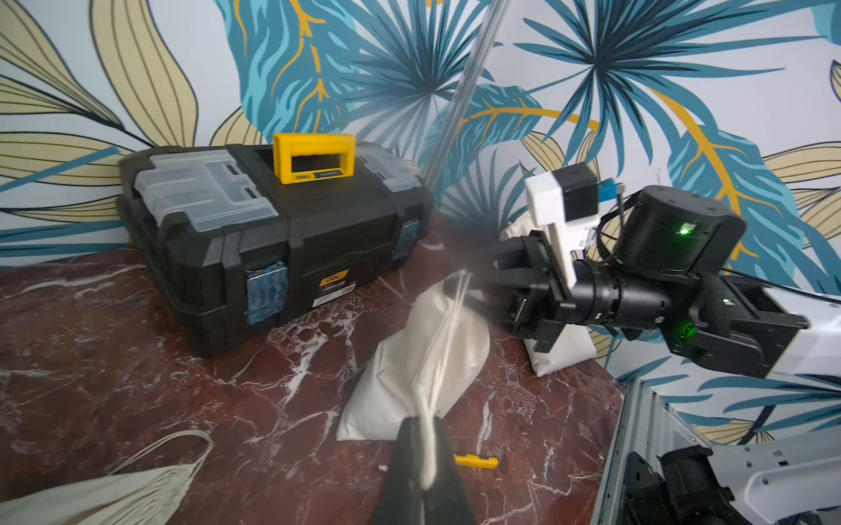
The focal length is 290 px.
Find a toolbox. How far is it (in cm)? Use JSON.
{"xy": [255, 248], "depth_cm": 31.6}
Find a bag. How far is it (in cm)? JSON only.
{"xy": [392, 407], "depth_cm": 30.8}
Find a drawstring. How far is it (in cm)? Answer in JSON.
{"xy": [185, 432], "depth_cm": 32.1}
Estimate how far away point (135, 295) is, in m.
0.399
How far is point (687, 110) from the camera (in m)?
0.531
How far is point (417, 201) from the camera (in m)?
0.517
